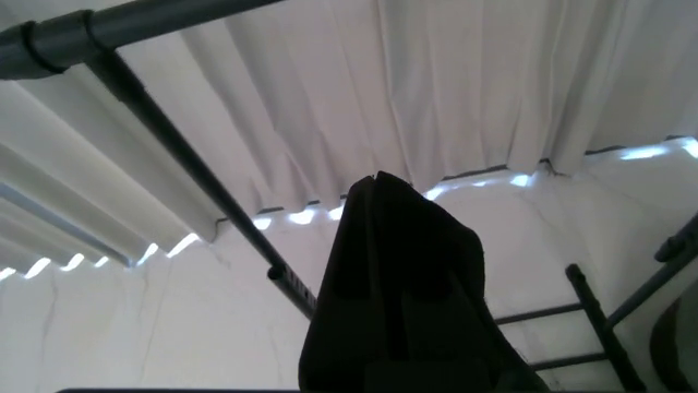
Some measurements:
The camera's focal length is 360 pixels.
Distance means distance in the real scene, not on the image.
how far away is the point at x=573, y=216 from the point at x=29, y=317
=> ~2.23 meters
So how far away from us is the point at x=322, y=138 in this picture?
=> ~1.32 meters
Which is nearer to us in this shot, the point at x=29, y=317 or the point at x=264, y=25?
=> The point at x=264, y=25
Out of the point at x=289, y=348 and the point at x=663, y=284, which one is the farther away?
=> The point at x=289, y=348
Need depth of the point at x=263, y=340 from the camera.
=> ~1.25 meters
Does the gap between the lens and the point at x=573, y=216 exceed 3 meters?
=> No
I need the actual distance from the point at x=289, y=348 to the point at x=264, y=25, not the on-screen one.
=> ~1.01 meters
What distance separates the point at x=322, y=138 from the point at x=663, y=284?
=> ~1.03 meters
